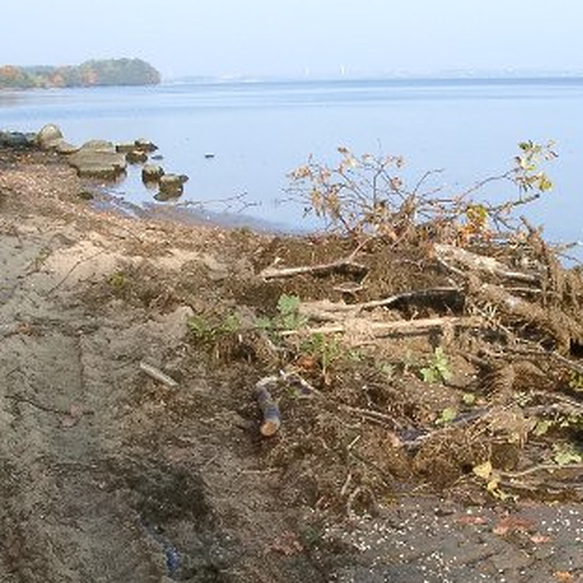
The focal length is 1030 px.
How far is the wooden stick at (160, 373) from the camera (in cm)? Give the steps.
Edges: (139, 362), (176, 387)
Physical size ≈ 30.8 cm
Apparent size = √((176 - 139)² + (387 - 362)²) = 45 px
Distance from the camera = focal length × physical size / apparent size = 1030 × 30.8 / 45 = 705.0 cm
